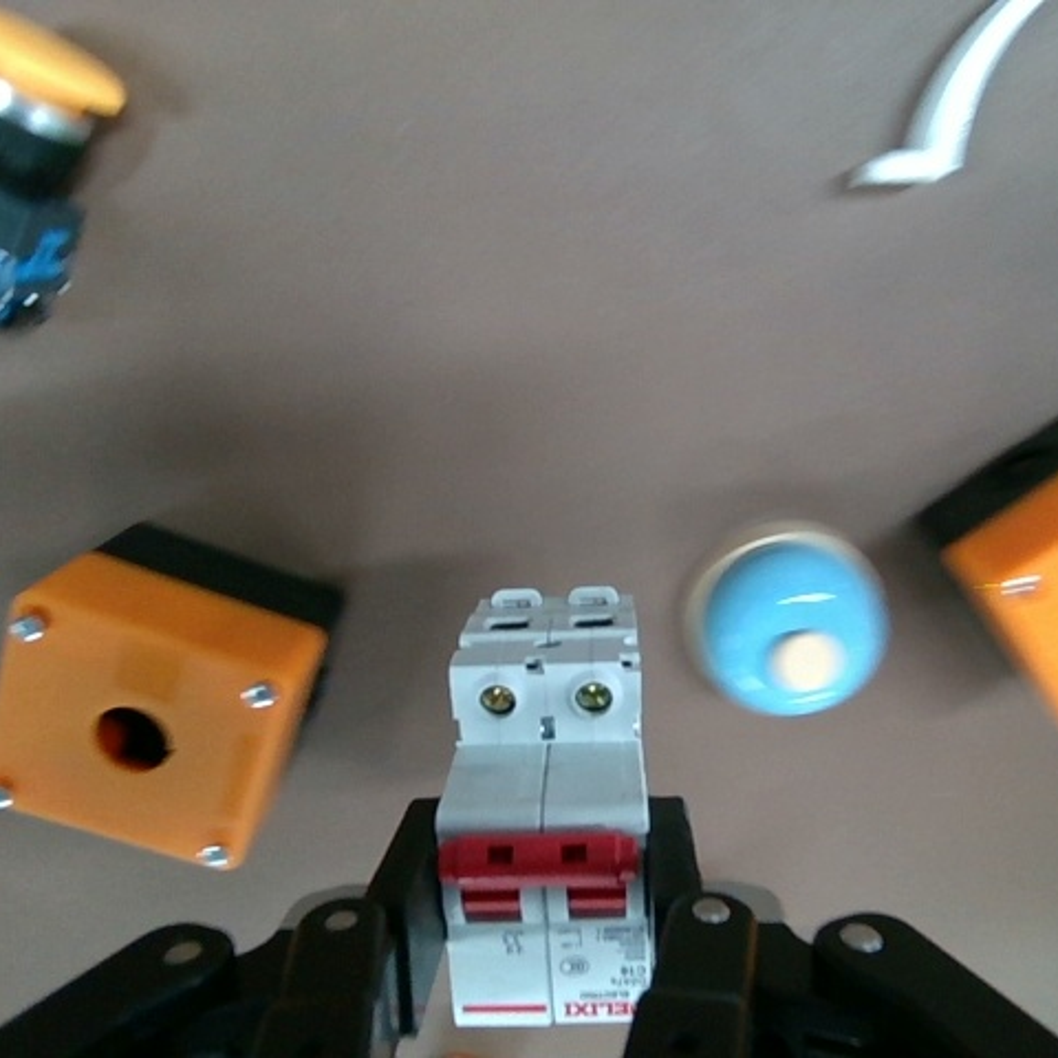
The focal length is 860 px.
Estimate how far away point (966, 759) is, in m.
0.323
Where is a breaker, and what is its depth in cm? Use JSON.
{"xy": [541, 816], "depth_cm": 14.3}
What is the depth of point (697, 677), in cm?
31.0
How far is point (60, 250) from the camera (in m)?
0.250
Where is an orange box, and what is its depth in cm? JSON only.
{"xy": [164, 660], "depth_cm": 23.4}
